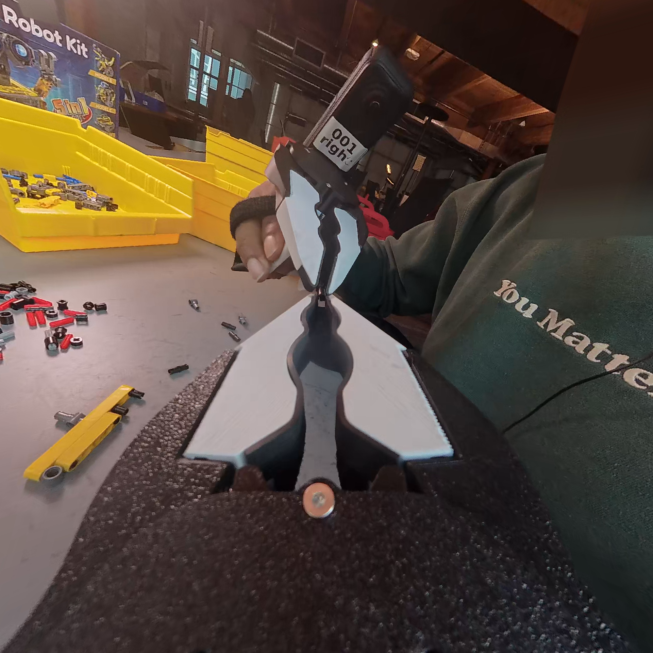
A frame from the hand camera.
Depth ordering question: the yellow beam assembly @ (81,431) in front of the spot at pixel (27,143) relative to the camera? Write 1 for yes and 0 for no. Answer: 1
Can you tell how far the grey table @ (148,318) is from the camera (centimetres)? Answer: 28.1 cm
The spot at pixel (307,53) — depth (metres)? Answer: 4.420 m
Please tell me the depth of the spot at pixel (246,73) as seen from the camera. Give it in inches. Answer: 165.7 in
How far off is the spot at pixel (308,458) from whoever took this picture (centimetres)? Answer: 21.5 cm
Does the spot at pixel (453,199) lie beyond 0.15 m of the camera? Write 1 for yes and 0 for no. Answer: 1
